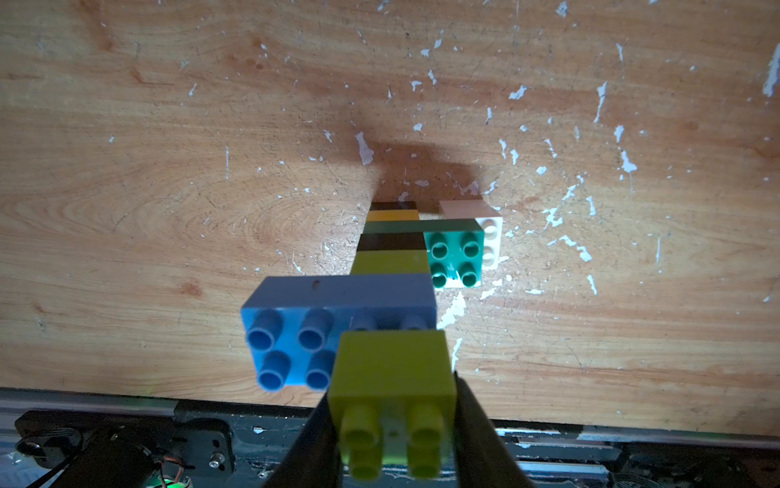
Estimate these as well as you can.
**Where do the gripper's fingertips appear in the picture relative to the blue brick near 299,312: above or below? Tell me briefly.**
In the picture, the gripper's fingertips are below the blue brick near 299,312.

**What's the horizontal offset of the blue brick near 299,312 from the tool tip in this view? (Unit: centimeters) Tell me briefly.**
Looks like 2.9 centimetres left.

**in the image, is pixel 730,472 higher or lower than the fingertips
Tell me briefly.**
Pixel 730,472 is lower in the image.

